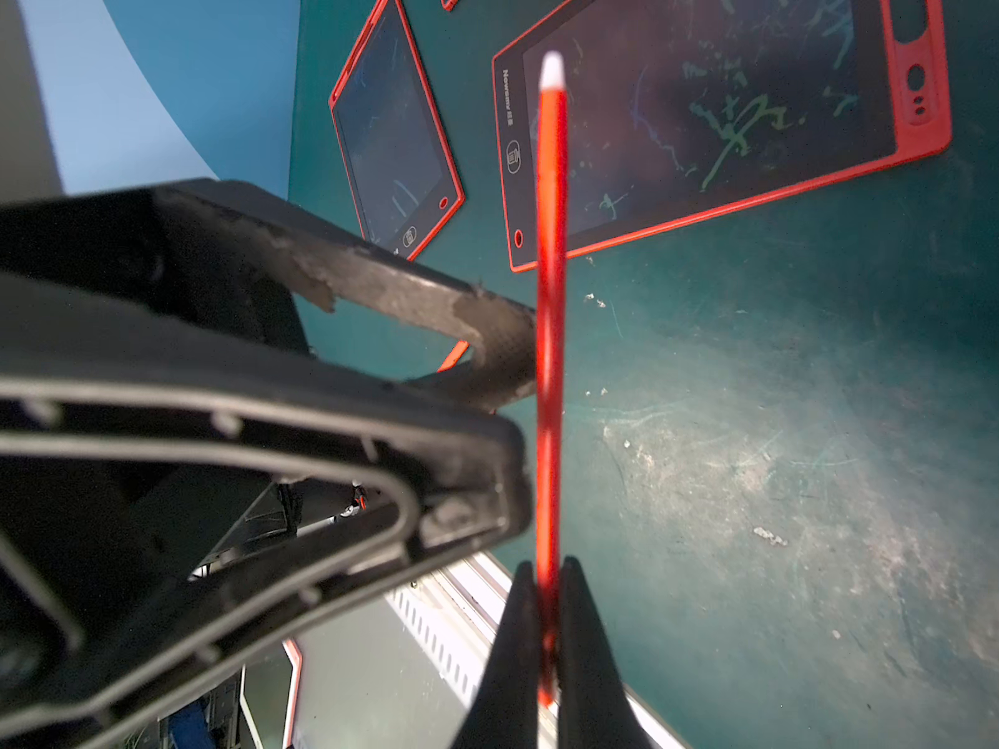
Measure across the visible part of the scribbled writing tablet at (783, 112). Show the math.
True size ≈ 23.3 cm
Endpoints: (497, 140), (948, 96)
Size in the image = √((948 − 497)² + (140 − 96)²) = 453 px
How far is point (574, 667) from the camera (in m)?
0.071
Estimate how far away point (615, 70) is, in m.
0.238
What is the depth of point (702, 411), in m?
0.214
